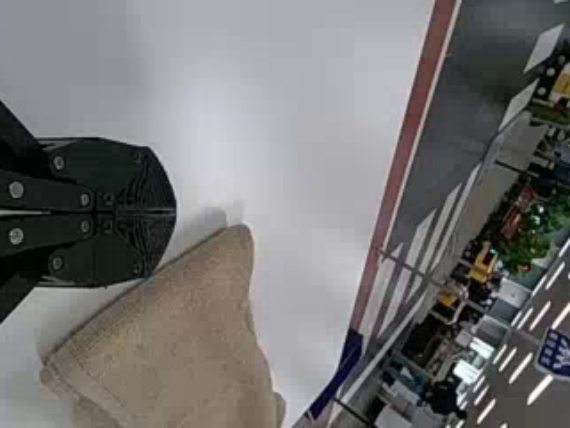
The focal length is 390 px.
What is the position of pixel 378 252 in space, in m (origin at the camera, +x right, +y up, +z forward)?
(0.888, -0.363, 3.612)

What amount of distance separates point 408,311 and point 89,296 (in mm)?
6795

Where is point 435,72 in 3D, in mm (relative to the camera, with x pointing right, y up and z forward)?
(1098, 1032, 2740)

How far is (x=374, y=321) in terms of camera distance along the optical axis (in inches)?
192.87

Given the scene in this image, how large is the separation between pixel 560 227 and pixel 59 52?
36.717 ft

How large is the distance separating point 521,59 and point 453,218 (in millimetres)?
2341

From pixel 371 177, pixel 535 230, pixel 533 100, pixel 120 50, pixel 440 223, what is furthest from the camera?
pixel 535 230

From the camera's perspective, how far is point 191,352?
1.079 ft

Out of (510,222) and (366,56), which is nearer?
(366,56)

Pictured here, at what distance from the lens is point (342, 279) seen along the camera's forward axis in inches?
25.49

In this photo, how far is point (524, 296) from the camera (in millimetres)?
9170

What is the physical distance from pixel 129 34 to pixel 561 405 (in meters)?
6.747

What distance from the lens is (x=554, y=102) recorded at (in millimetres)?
6714

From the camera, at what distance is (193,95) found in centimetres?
24.7

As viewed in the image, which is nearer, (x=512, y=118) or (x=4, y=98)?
(x=4, y=98)

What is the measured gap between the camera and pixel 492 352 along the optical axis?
853.9cm

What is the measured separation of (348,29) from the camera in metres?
0.340

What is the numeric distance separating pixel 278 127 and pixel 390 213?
317.0 centimetres

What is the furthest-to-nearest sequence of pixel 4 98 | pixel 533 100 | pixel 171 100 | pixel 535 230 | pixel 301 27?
pixel 535 230
pixel 533 100
pixel 301 27
pixel 171 100
pixel 4 98

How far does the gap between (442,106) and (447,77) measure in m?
0.267

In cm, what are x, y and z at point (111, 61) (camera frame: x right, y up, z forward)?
(-8.8, 7.8, 20.0)

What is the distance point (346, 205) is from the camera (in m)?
0.517

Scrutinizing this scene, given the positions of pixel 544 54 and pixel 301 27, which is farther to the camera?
pixel 544 54
